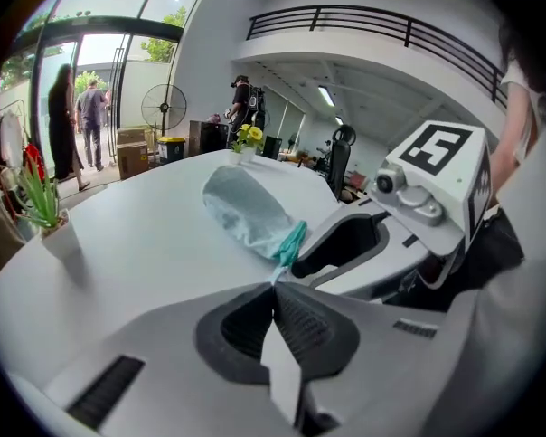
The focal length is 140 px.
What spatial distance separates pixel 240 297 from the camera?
77 mm

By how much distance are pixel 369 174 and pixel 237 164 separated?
607.4 cm

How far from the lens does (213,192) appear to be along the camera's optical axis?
18.6 centimetres

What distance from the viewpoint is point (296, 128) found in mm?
4852

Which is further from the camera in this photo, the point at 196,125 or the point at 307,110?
the point at 307,110

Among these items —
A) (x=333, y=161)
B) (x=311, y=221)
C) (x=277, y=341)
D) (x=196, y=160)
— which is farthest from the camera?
(x=333, y=161)

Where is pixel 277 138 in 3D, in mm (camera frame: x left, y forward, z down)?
(-139, 4021, -2578)

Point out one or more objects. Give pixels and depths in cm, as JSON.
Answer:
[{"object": "teal zipper tape", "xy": [291, 243], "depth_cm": 17.4}]

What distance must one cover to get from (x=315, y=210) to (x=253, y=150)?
1.259 feet

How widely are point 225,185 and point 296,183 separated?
0.358 m

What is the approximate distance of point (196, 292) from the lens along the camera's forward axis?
12.4 centimetres

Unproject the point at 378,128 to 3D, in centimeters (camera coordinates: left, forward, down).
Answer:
(-366.7, 350.6, -308.6)

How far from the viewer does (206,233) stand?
19.5 centimetres

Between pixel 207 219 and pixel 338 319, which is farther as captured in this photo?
pixel 207 219

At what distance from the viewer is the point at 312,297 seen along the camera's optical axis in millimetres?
75

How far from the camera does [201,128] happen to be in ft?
6.118

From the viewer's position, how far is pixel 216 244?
0.607 ft

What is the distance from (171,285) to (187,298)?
2.4cm
